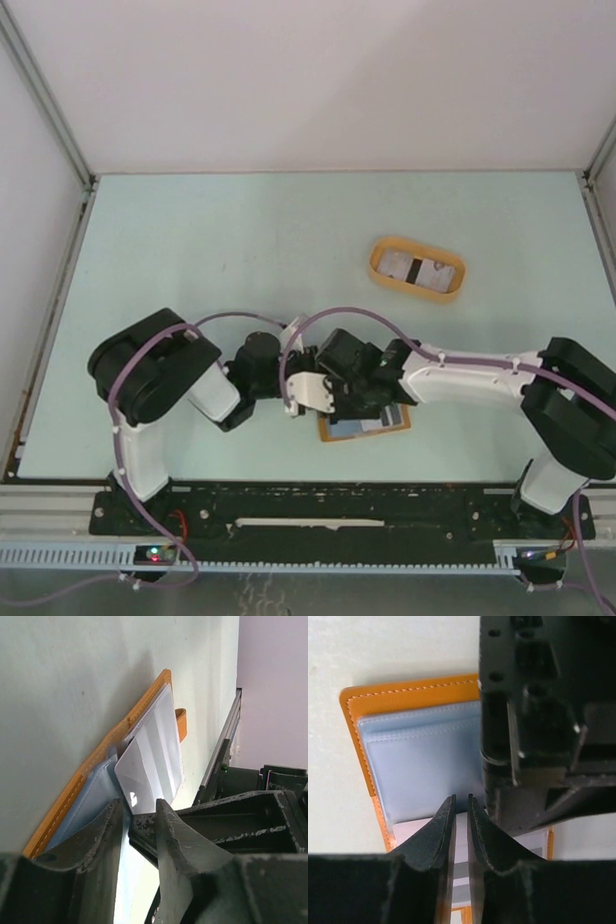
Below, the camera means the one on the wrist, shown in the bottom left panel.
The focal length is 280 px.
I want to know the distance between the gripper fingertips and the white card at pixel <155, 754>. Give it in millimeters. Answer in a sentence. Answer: Right now, the white card at pixel <155, 754> is 44 mm from the gripper tips.
